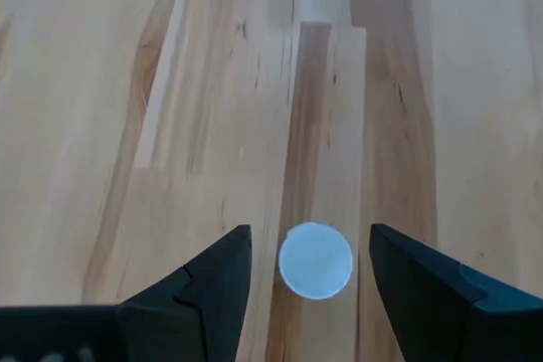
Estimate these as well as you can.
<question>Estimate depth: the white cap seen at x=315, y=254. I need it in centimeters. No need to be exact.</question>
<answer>11 centimeters</answer>
